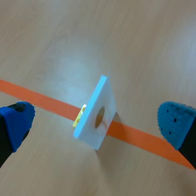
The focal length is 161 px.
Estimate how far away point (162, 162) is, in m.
0.171
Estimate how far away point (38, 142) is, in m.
0.210
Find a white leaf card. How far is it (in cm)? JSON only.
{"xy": [96, 114], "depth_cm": 13.7}
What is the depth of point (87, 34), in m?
0.266
